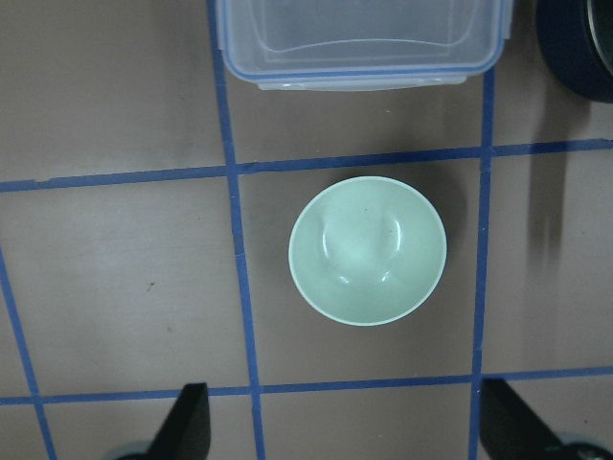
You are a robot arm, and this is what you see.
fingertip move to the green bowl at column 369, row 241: 4.6 cm to the right / 1.6 cm up / 27.3 cm forward
